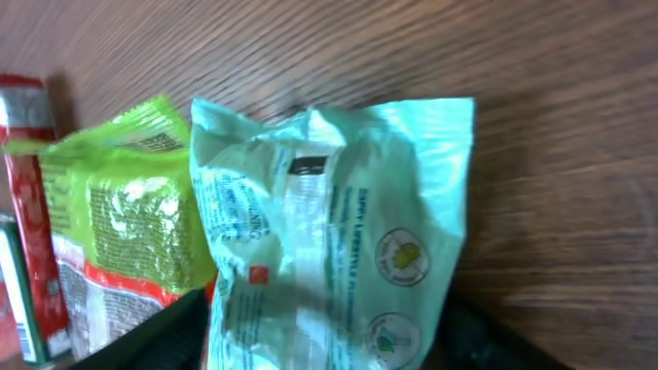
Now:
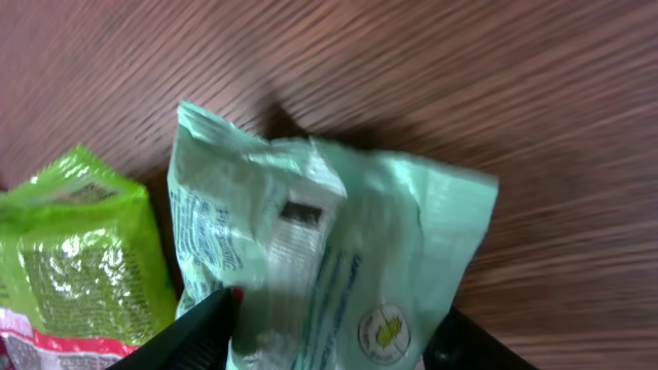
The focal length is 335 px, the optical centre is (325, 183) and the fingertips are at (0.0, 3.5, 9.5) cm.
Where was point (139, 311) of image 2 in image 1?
[183, 262]
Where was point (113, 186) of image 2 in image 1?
[182, 139]
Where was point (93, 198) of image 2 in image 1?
[162, 147]
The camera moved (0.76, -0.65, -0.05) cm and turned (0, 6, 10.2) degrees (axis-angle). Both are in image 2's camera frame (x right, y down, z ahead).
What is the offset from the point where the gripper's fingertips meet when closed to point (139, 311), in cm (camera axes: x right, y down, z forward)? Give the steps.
Same point in image 1: (183, 262)
Lens distortion: small, but the shift is too small to rely on once the turn is undone
Depth: about 12.3 cm
Right of the camera = (x - centre x) * depth / focal length = (139 - 325) * 12.3 / 335 = -6.8 cm
Down from the camera = (y - centre y) * depth / focal length = (311 - 183) * 12.3 / 335 = 4.7 cm
Offset = (right, down, depth) - fingertips = (-6.8, 4.7, 12.3) - (0.0, 3.5, 9.5) = (-6.8, 1.2, 2.8) cm
Between the fingers? no
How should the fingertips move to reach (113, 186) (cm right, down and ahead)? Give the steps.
Same point in image 1: (182, 139)
Lens distortion: small
Without the rotation = (182, 139) rotated by (0, -6, -10.2) degrees = (133, 167)
Disparity in x = 133 - 113 = 20 px
Pixels from centre = 133 - 325 = -192 px
Depth = (focal length * move right - pixels from centre * move ahead) / disparity = (335 * 0.76 - (-192) * (-0.05)) / 20 = (254.6 - 9.6) / 20 = 245 / 20 = 12.2 cm
Right of the camera = (x - centre x) * depth / focal length = (113 - 325) * 12.2 / 335 = -7.7 cm
Down from the camera = (y - centre y) * depth / focal length = (186 - 183) * 12.2 / 335 = 0.1 cm
Offset = (right, down, depth) - fingertips = (-7.7, 0.1, 12.2) - (0.0, 3.5, 9.5) = (-7.7, -3.4, 2.7) cm
Between the fingers? no
